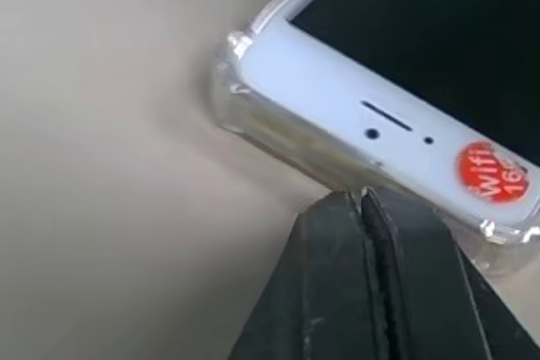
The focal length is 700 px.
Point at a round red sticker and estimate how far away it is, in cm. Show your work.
Location: (493, 176)
Endpoints: (460, 153), (519, 197)
Apparent span = √((519 - 460)² + (197 - 153)²) = 74 px
Physical span ≈ 1.1 cm
Distance from the camera = focal length × physical span / apparent span = 700 × 1.1 / 74 = 10.4 cm
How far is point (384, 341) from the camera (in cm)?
6.3
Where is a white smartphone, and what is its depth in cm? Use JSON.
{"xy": [398, 65], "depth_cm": 11.8}
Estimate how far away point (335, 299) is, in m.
0.07
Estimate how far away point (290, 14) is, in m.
0.12
